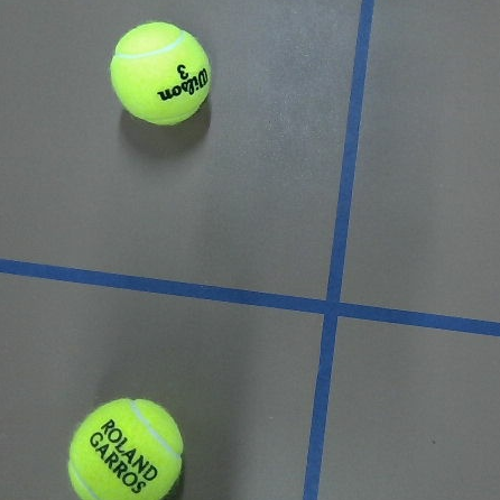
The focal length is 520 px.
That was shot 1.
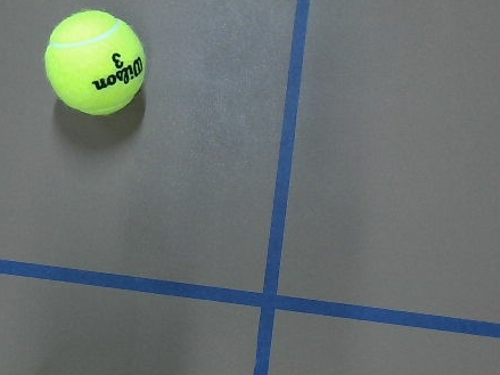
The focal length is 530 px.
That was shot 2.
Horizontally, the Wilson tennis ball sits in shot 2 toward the left.
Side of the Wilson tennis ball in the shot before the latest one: left.
